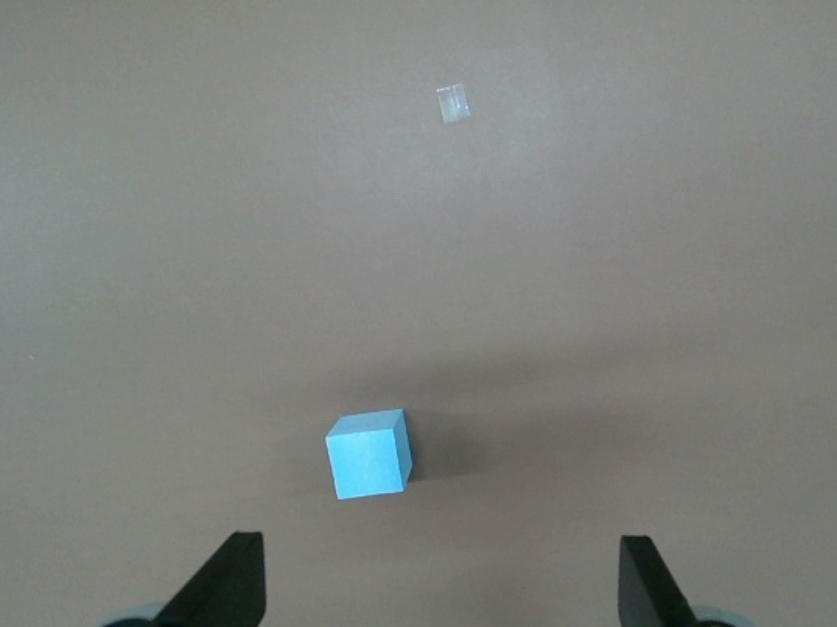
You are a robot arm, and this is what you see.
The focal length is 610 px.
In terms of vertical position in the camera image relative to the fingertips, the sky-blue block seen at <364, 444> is further up.
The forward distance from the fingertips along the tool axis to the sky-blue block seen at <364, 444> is 36 centimetres.
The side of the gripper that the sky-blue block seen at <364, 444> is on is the left.
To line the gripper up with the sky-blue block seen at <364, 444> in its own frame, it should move 9 centimetres left and 8 centimetres down.
